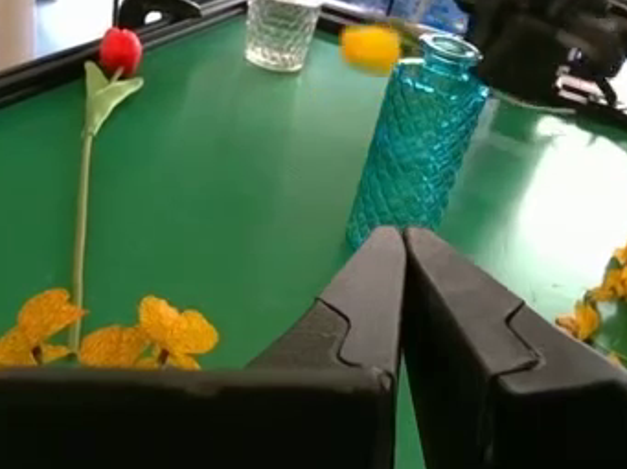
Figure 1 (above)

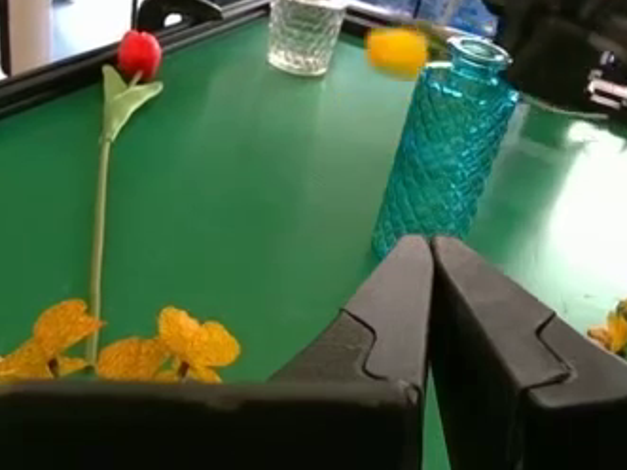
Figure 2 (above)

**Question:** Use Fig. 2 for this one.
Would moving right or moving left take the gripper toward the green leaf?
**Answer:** left

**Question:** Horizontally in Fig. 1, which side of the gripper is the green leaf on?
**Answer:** left

